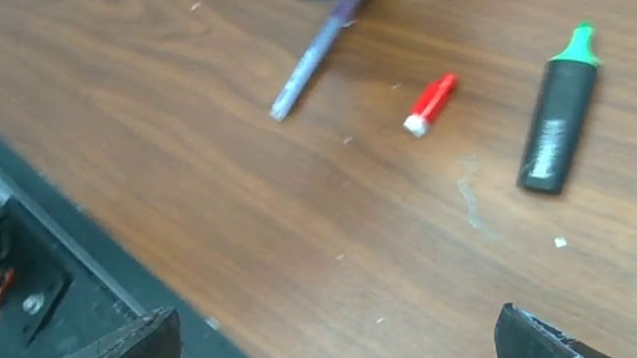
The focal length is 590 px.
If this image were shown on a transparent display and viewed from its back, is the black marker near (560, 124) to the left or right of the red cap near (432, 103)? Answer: Left
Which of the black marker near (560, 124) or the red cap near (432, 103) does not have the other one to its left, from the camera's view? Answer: The red cap
